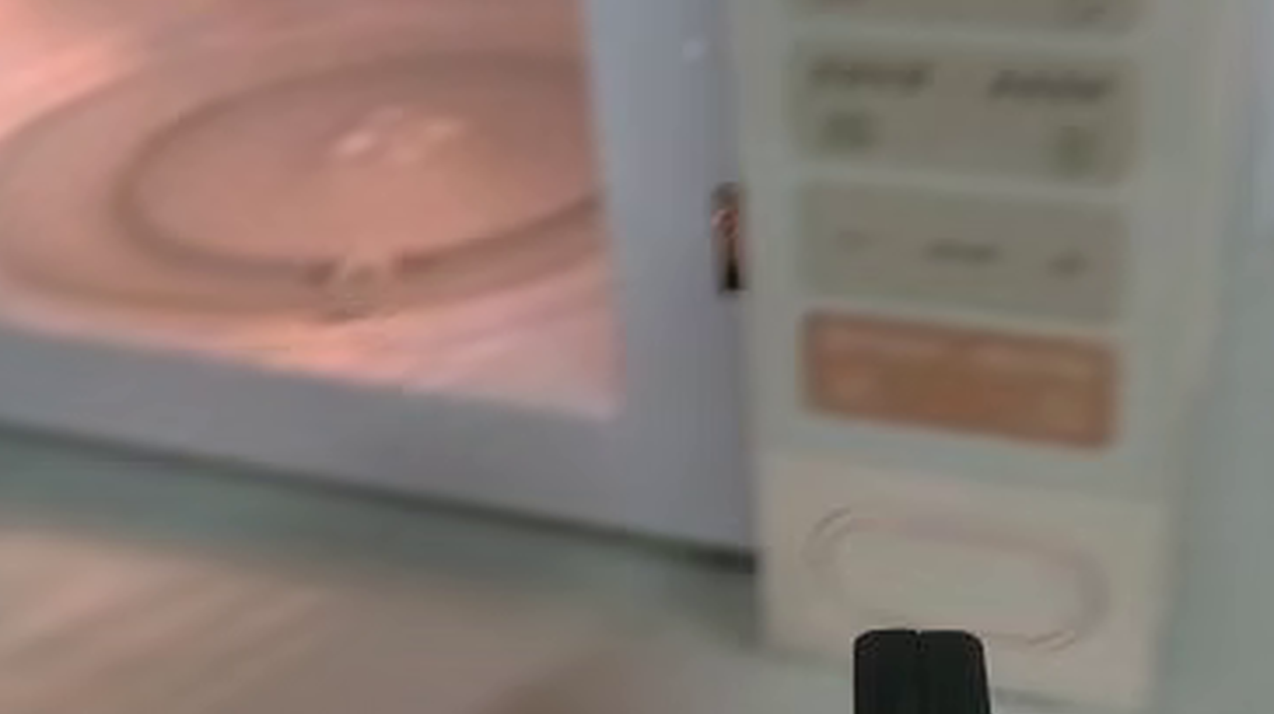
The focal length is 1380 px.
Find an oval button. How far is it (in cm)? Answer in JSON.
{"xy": [901, 568], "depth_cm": 27.5}
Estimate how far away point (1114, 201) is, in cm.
23.0
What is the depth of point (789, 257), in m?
0.251
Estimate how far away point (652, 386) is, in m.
0.285
